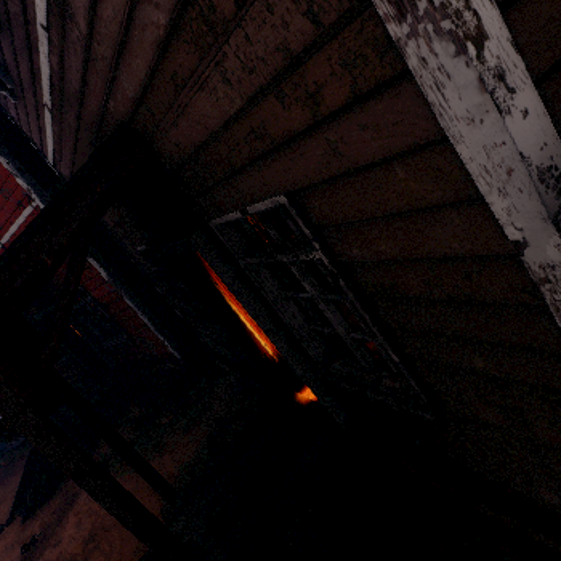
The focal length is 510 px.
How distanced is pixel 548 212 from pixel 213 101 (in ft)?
5.45

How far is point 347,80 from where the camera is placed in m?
1.64

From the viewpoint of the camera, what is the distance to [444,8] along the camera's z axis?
119cm

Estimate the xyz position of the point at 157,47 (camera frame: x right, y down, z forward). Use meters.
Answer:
(-0.56, -1.10, 2.55)

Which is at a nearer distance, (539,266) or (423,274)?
(539,266)

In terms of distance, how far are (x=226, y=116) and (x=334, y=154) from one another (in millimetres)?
719

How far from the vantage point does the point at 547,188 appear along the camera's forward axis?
1.32 meters

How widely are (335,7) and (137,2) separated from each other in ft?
4.43

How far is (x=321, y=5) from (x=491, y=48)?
523 mm

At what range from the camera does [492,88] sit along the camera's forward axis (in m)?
1.25

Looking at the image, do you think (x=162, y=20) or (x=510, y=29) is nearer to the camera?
(x=510, y=29)

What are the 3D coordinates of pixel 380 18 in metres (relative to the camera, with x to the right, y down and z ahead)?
(0.28, -0.70, 1.38)

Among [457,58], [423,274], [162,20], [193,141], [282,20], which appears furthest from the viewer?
[193,141]

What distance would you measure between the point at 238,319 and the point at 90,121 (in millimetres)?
2567

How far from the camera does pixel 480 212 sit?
5.12ft

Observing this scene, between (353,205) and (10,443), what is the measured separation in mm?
3184

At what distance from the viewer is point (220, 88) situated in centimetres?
233

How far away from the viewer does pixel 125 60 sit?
9.91ft

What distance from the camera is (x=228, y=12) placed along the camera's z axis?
6.33ft

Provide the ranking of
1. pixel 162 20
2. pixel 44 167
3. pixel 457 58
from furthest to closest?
pixel 44 167 > pixel 162 20 > pixel 457 58

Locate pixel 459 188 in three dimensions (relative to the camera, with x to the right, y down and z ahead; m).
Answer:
(0.56, -0.28, 1.55)

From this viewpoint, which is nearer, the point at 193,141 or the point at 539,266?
the point at 539,266

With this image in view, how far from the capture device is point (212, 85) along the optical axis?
2.37m
